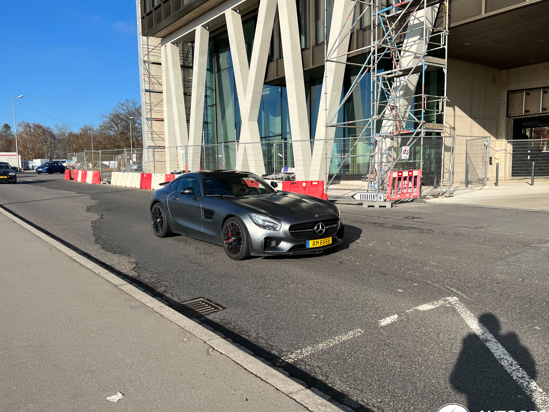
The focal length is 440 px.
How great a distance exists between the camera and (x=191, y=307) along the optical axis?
15.9 feet

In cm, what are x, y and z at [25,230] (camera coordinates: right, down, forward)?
(-538, 53, 955)

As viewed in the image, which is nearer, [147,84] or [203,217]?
[203,217]

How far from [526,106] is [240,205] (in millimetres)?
22203

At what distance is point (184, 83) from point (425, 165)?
27.2 metres

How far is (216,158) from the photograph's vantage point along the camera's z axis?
26.4 meters

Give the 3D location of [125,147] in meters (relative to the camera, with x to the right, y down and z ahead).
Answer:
(-23.01, -9.08, 68.79)

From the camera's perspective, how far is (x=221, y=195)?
7601 millimetres

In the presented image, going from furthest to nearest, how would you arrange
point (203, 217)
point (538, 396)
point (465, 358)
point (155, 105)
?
1. point (155, 105)
2. point (203, 217)
3. point (465, 358)
4. point (538, 396)

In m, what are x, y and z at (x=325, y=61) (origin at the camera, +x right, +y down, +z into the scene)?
(2.22, -6.34, 19.56)

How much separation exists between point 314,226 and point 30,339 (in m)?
3.98

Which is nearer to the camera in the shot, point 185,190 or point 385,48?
point 185,190

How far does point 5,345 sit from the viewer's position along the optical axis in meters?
3.73

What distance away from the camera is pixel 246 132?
2506 centimetres

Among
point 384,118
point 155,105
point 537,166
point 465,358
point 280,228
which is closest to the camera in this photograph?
point 465,358

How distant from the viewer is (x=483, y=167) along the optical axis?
21.3m

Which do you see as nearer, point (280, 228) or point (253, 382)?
point (253, 382)

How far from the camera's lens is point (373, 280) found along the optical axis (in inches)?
223

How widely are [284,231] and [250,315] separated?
2050 millimetres

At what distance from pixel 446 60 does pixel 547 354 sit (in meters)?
17.0

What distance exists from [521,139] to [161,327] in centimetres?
2574

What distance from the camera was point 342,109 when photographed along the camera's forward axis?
24439 mm

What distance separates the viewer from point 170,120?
33.6m
